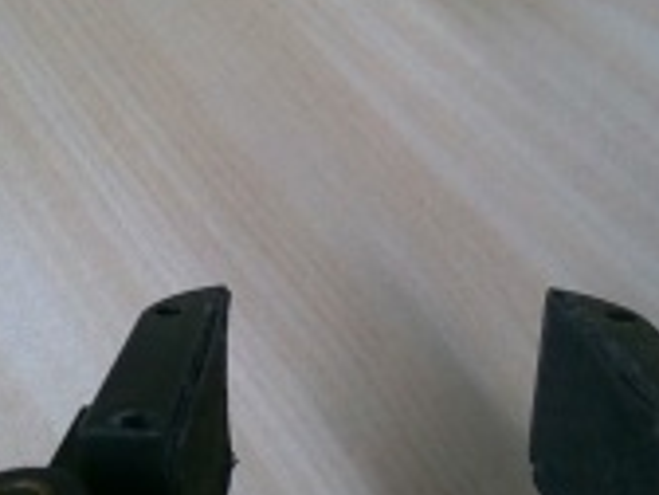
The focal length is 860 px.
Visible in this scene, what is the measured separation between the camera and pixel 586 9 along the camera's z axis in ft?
0.497

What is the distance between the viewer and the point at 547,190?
5.68 inches

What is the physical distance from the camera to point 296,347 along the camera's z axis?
0.476ft

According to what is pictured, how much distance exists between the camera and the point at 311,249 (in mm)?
149

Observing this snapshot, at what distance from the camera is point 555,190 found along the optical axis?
14.4 cm

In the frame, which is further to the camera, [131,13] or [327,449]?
[131,13]

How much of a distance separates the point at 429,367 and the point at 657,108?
57 millimetres

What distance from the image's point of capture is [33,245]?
0.158 metres

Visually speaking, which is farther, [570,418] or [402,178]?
[402,178]

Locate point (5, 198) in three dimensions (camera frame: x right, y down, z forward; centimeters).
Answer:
(-6.2, -0.9, 16.2)

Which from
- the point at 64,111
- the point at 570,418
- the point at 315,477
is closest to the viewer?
the point at 570,418

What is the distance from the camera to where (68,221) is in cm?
15.8

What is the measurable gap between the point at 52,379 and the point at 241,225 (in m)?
0.044

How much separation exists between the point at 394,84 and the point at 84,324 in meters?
0.070

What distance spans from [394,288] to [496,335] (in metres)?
0.019

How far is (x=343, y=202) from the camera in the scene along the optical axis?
0.150 meters

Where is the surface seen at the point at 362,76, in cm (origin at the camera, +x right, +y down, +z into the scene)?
(0.6, -3.1, 15.6)

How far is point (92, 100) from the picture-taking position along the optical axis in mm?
164

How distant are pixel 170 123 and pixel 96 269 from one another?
0.030 meters

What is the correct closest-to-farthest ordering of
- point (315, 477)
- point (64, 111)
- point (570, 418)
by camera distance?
point (570, 418), point (315, 477), point (64, 111)

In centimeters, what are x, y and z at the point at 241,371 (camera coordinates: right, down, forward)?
(-1.5, 2.1, 14.6)

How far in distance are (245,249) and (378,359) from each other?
3.1cm
